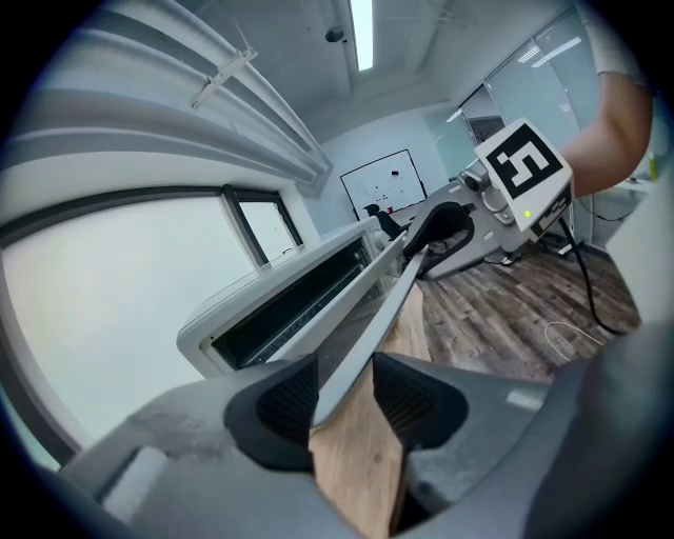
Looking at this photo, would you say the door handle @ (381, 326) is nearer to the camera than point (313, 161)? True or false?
True.
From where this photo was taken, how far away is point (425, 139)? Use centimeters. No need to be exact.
195 cm.
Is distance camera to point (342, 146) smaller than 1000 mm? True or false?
False.
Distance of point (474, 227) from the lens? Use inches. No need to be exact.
5 in.
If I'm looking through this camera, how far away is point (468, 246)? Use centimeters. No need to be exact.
14 cm.
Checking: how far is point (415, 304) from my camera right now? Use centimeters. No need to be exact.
43 cm.
